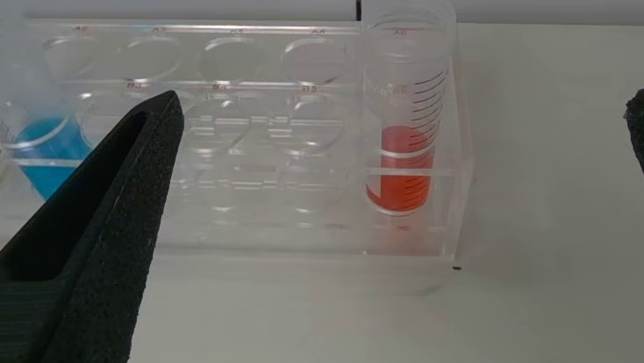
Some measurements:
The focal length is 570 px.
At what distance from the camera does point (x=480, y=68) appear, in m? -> It's roughly 0.352 metres from the lens.
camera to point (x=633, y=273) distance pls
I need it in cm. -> Depth: 26.5 centimetres.
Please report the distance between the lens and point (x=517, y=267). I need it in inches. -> Its depth is about 10.7 inches.
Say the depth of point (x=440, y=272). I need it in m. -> 0.273 metres, roughly.
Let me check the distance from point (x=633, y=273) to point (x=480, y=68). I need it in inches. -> It's about 6.0 inches.
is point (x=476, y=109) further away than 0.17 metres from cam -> Yes
